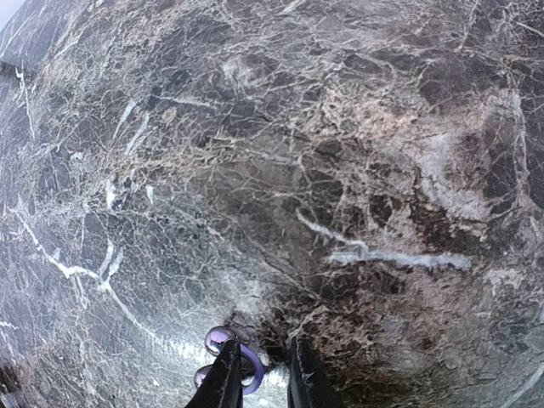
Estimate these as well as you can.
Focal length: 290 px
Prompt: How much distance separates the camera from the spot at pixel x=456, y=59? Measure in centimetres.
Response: 7.7 centimetres

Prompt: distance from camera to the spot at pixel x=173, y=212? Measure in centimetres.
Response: 12.0 centimetres

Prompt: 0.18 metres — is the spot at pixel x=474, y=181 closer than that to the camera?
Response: yes

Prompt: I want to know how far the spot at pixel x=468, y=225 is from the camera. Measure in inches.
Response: 3.0 inches

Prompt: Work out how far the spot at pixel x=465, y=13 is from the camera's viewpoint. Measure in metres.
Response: 0.075 metres

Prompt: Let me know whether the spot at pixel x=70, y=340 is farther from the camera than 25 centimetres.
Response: no

